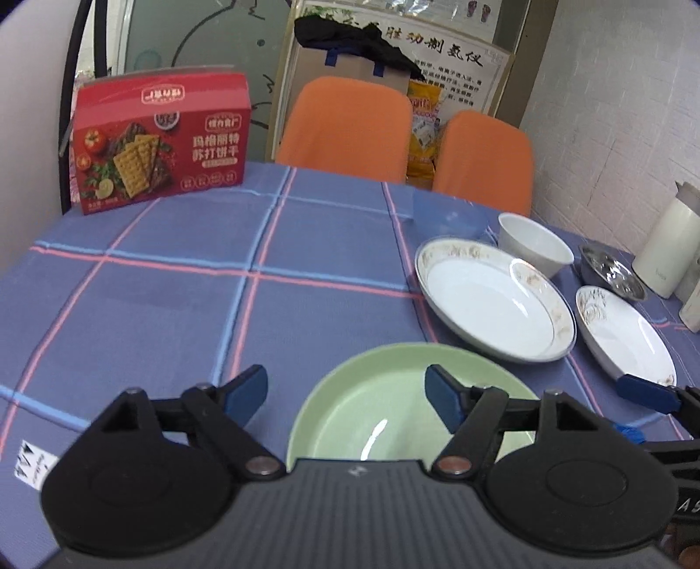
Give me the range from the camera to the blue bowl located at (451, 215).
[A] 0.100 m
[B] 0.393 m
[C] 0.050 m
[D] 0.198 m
B
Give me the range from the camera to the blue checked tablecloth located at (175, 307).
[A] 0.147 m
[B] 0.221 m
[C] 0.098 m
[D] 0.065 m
B
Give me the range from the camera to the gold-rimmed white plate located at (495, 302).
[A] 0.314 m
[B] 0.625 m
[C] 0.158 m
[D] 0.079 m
A
